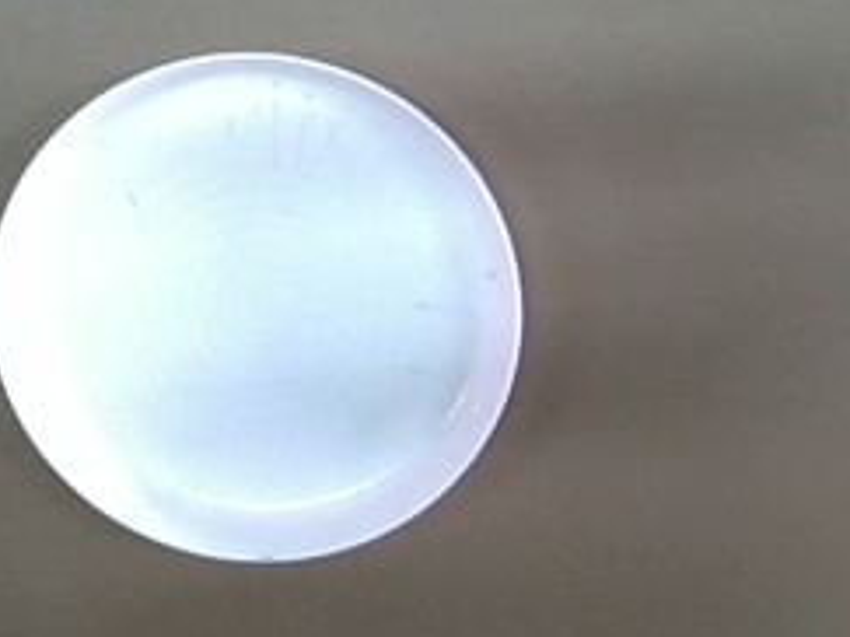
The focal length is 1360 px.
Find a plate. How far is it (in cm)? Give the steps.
Pixel: (253, 264)
Opposite edges: (255, 54), (255, 558)
Apparent size = 558 - 54 = 504 px
Physical size ~ 18.3 cm
Distance from the camera = focal length * physical size / apparent size = 1360 * 18.3 / 504 = 49.4 cm
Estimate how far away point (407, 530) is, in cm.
51.6
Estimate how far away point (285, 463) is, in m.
0.504
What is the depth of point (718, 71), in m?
0.468
